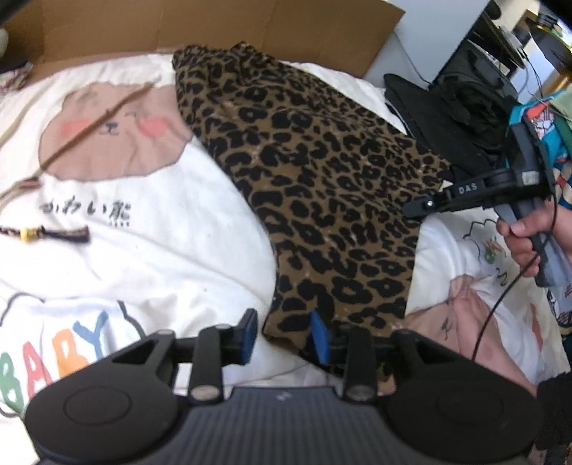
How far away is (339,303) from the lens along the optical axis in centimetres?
19.6

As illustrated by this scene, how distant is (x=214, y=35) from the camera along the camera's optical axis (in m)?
0.381

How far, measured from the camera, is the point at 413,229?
0.276 m

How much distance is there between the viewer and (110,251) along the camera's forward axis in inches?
6.80

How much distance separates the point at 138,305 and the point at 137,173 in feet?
0.422

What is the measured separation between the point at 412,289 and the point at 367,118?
0.865 feet

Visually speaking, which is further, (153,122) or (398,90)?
(398,90)

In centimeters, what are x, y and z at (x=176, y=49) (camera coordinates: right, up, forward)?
(-21.8, 40.2, 39.0)

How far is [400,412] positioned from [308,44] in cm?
58.2

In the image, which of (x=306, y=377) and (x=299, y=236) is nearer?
(x=306, y=377)

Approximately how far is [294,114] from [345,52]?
0.322 metres

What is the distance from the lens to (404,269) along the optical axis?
0.747ft

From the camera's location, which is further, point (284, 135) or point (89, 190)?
point (284, 135)

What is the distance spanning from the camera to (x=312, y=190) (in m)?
0.242

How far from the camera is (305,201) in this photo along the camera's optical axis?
0.755 ft

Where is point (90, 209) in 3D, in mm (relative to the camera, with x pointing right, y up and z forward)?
(-166, 34, 182)

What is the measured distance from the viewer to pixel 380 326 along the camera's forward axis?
0.185 metres
